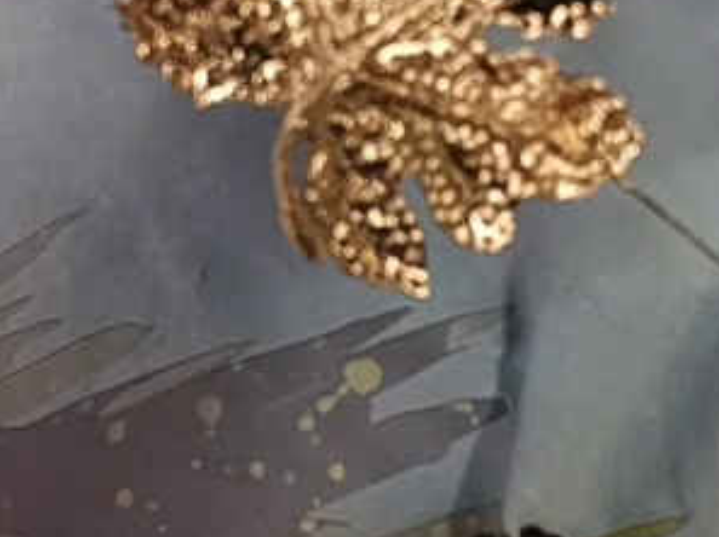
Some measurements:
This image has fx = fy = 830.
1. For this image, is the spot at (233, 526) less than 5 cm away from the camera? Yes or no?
No
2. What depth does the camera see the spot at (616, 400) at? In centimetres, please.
10.3 cm
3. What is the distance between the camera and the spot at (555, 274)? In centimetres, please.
10.9 cm
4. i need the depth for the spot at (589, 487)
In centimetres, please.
10.1 cm
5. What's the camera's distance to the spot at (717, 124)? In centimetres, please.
10.8 cm
